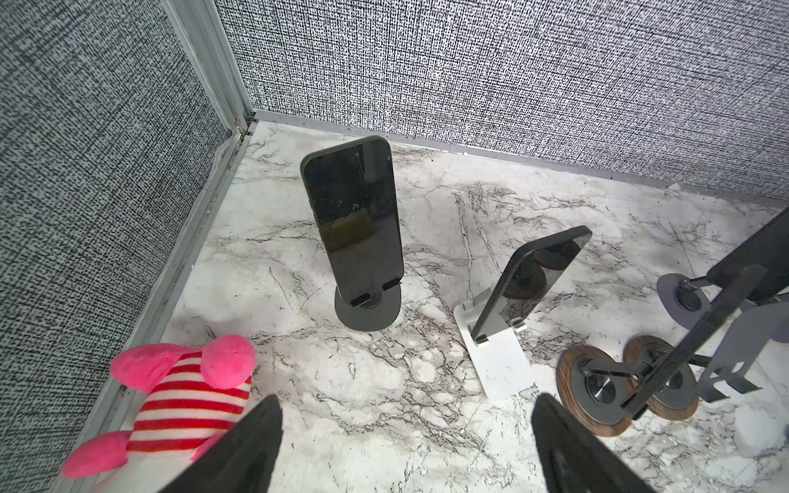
Is it untrue that the pink striped plush toy @ column 193, row 382 is not left of the phone @ column 346, row 173? -> yes
If the pink striped plush toy @ column 193, row 382 had been mistakenly moved to exactly where the phone @ column 346, row 173 is, which way would it need to go back in the image, right or left? -> left
Suppose the image is rotated 180 degrees. Which of the phone @ column 346, row 173 or the pink striped plush toy @ column 193, row 382 would end up nearer the top edge? -> the pink striped plush toy
